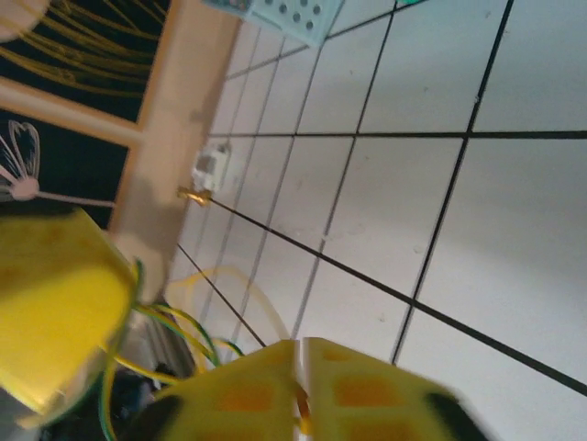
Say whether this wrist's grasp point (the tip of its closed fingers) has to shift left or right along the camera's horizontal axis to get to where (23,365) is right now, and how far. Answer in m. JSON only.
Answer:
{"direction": "left", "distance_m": 0.067}

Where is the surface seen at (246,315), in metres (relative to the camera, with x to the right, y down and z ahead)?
(-0.049, 0.095, 0.377)

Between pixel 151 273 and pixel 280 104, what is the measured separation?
45.9cm

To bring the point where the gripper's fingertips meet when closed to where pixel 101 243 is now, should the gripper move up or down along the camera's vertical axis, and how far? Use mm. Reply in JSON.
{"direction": "up", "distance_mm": 29}

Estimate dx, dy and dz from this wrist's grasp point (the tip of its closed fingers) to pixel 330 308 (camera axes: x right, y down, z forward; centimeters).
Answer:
(2.6, 2.8, 17.6)

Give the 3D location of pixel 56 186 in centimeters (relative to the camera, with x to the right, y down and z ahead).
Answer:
(-39.9, -6.4, 60.5)

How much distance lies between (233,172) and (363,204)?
27.4 centimetres

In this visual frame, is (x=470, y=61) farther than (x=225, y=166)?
No

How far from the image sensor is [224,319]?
16.56 inches

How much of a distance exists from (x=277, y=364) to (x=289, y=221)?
27.1cm

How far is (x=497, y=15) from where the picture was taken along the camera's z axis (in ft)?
0.664

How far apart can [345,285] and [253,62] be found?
1.292ft

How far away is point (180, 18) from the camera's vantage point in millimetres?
641

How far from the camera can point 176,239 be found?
71.7 centimetres

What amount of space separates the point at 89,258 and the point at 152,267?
0.656 meters

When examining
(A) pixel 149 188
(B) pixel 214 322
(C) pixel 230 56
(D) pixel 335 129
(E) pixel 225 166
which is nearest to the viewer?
(D) pixel 335 129

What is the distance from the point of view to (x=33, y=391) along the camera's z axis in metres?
0.088

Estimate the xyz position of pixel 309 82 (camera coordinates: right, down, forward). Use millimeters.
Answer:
(17, -145, 371)

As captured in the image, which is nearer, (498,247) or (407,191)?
(498,247)

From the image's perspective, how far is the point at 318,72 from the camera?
14.08 inches

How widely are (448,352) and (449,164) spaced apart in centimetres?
10.3

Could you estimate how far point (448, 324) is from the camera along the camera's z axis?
18.9 cm

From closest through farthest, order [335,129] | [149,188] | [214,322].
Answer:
1. [335,129]
2. [214,322]
3. [149,188]

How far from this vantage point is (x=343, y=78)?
12.58 inches

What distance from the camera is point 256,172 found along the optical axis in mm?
431

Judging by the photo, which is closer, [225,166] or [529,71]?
[529,71]

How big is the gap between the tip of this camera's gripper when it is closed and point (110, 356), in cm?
5.5
